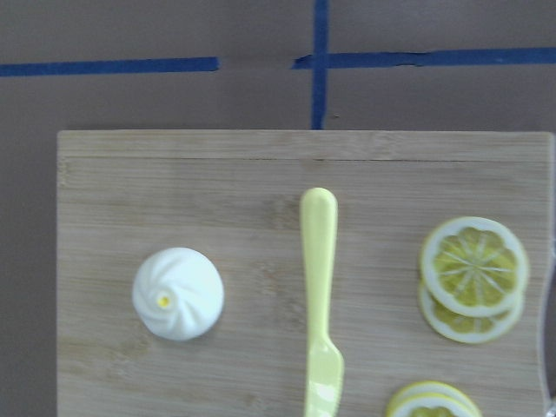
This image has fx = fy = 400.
What distance separates point (203, 30) from the camera? Answer: 28.8 centimetres.
How far off is point (395, 265) from whoever took this picture? Answer: I'd estimate 25.1 centimetres.
From where this photo was taken, how far away is point (304, 321)? Answer: Looks like 26.2 centimetres.
Distance from camera to point (460, 48): does it exceed 60 centimetres? Write 1 for yes and 0 for no. Answer: 0
From the camera, how far is point (21, 255)? Answer: 32.1 centimetres from the camera.
